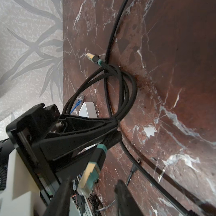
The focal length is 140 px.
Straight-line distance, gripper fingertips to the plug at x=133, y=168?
13.3 cm
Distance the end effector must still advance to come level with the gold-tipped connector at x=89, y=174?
1.7 cm
